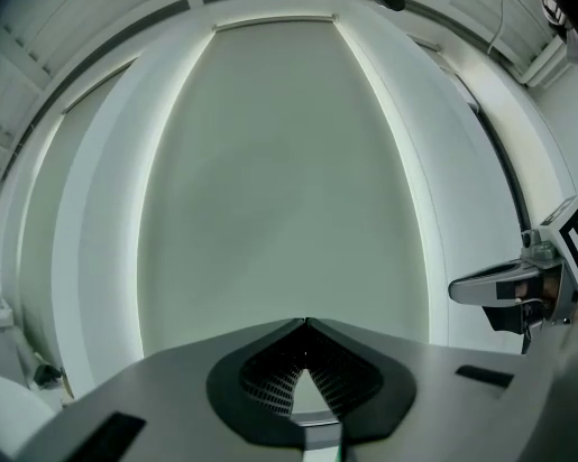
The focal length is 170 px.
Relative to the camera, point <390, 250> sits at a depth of 0.387 meters.
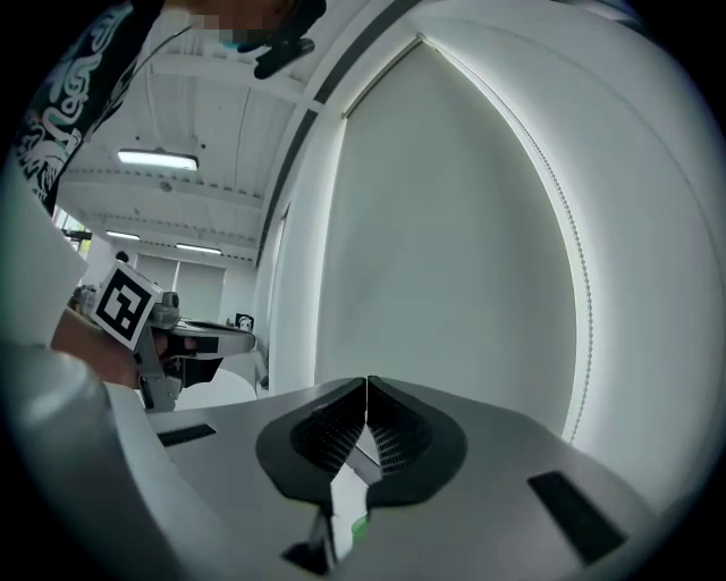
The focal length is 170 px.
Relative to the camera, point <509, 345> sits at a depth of 0.202 meters.
